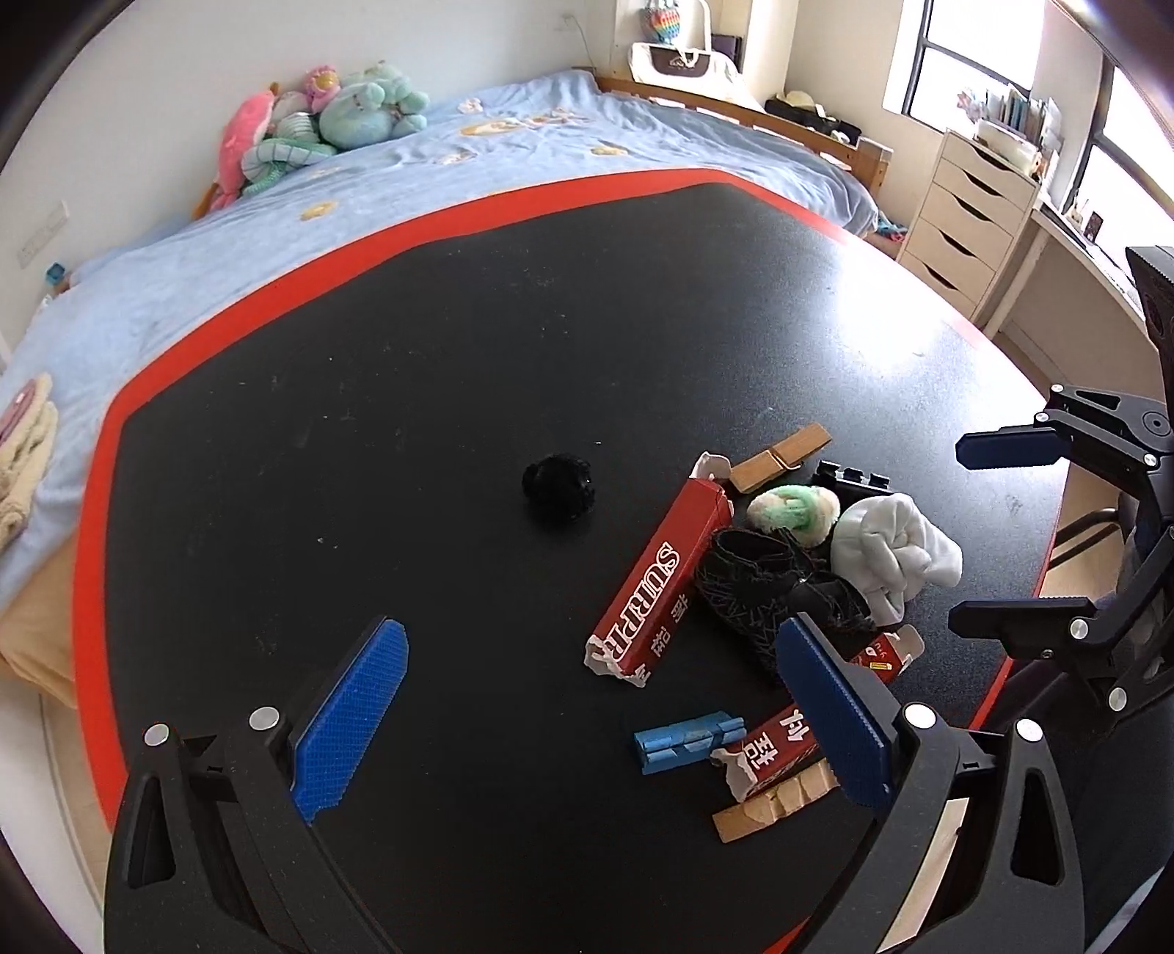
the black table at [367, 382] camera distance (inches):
8.5
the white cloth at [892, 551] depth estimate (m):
0.135
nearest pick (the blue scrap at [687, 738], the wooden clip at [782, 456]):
blue scrap
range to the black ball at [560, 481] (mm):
164
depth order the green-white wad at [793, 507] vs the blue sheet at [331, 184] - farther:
blue sheet
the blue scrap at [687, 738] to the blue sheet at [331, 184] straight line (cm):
100.4
